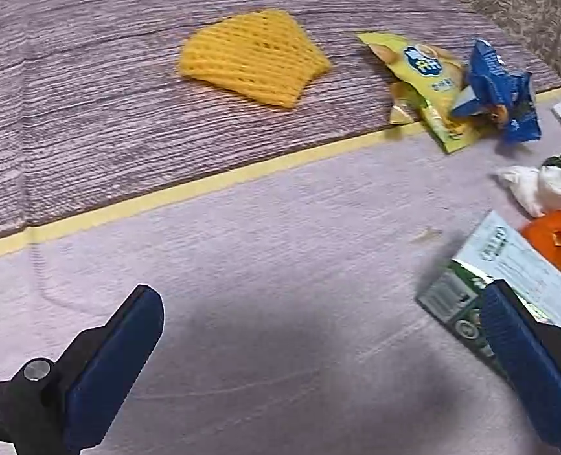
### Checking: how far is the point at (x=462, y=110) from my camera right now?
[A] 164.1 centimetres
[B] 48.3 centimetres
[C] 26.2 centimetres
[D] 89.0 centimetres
C

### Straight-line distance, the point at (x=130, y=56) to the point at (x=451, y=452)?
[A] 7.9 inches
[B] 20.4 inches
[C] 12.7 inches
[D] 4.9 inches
C

